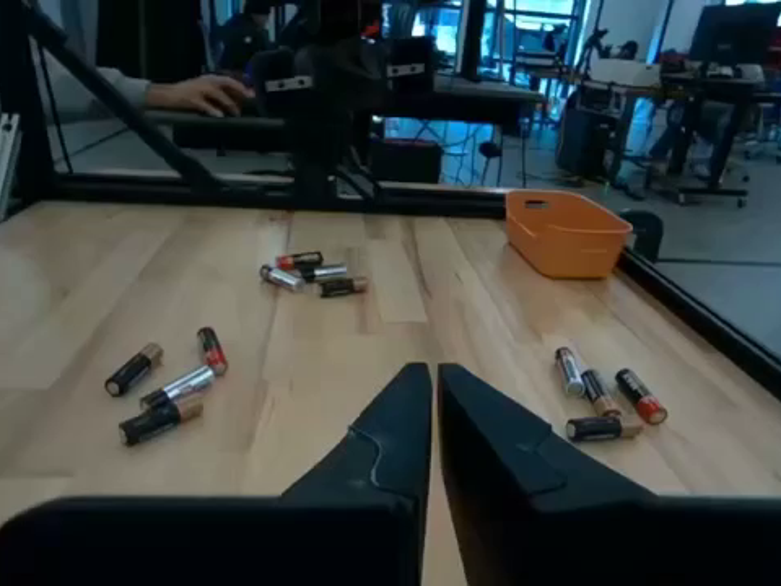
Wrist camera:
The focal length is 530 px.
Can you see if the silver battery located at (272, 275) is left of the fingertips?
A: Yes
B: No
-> A
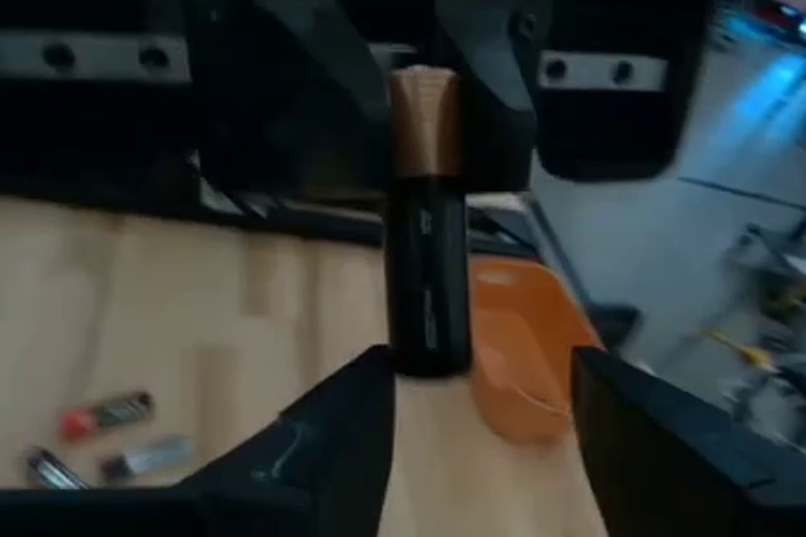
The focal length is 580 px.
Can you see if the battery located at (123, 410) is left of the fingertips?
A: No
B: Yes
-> B
